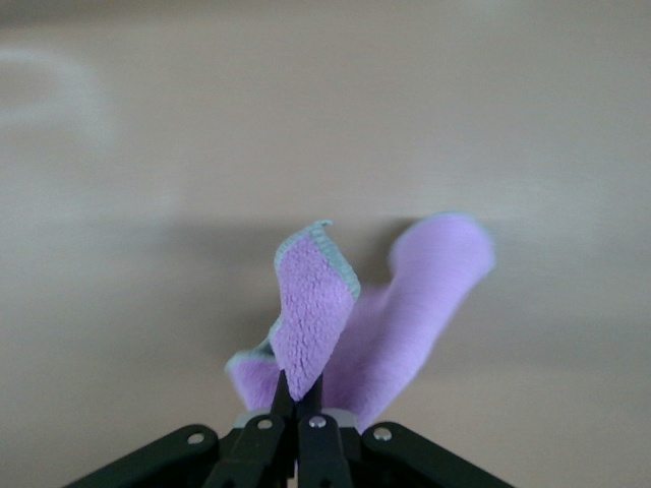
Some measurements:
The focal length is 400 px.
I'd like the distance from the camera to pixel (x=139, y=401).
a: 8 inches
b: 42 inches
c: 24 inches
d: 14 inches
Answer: d
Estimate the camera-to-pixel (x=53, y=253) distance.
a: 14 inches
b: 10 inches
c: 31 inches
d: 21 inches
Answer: a
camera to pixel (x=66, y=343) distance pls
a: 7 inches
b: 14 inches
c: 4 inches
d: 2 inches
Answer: b
